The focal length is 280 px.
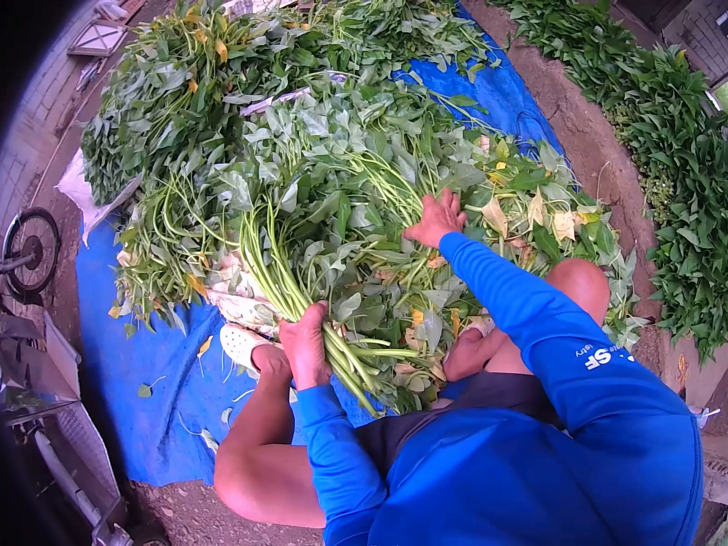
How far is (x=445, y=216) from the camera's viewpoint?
55.0 centimetres

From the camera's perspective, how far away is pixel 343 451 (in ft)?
1.125

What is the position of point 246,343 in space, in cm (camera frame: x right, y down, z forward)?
(-33.8, 19.2, 72.4)

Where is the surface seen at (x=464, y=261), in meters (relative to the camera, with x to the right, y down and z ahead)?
(0.168, -0.021, 0.451)

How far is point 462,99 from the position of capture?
0.862 metres

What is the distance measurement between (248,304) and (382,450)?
535mm

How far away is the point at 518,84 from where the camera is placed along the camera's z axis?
2.827 feet

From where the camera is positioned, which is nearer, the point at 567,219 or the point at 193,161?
the point at 567,219

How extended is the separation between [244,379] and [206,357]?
5.99 inches

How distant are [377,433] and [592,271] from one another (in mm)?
467

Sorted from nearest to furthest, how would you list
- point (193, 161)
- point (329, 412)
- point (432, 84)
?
point (329, 412)
point (193, 161)
point (432, 84)

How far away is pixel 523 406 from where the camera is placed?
37.4 centimetres

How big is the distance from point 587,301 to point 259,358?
0.729 m

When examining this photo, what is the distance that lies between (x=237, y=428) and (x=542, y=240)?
79.6cm

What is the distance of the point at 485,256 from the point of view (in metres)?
0.424

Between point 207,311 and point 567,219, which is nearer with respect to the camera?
point 567,219

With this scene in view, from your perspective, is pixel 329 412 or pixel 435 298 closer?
pixel 329 412

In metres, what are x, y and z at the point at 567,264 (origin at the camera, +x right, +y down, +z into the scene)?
(0.327, -0.017, 0.367)

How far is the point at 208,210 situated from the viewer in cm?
81.3

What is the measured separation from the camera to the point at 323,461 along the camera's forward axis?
33.7cm

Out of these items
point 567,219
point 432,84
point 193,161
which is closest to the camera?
point 567,219

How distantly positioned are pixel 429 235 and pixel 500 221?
0.719 feet

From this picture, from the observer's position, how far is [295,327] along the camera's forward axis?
42.9 cm
